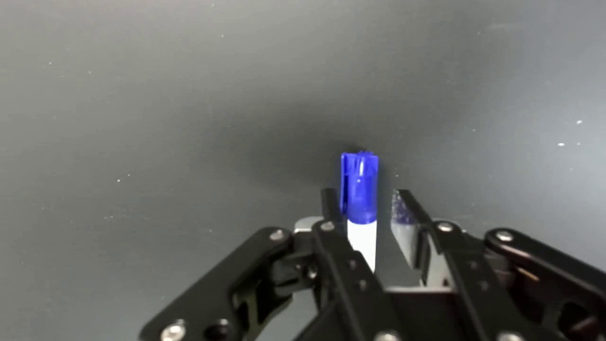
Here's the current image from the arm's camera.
the blue cap located at (358, 164) size along longest axis	0.039 metres
breadth of the blue cap located at (358, 164)	0.019 metres
camera range to the blue cap located at (358, 164)	0.177 metres
